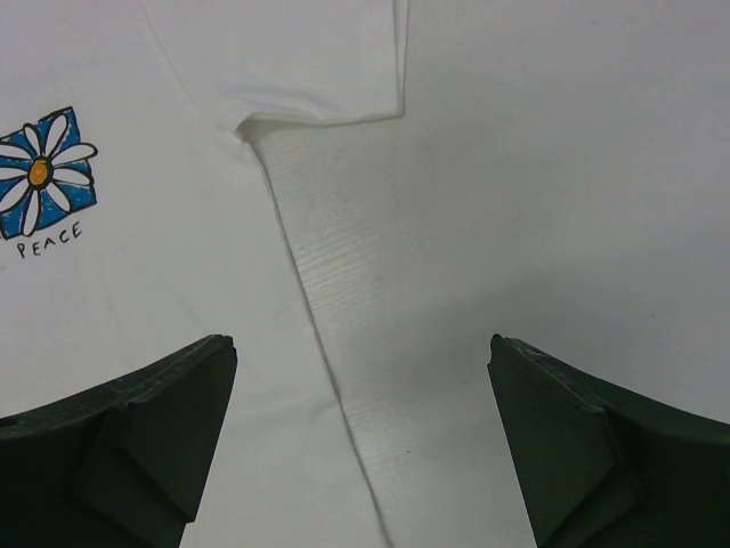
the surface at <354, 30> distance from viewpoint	28.2cm.
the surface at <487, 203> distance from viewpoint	27.1cm.
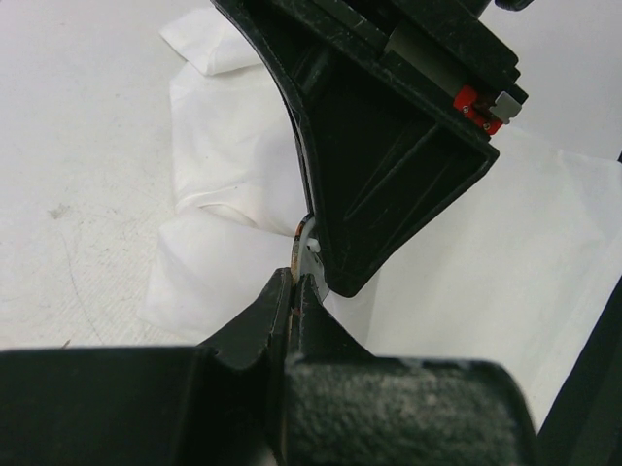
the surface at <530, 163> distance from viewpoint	37.8cm.
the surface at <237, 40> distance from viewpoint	42.9cm.
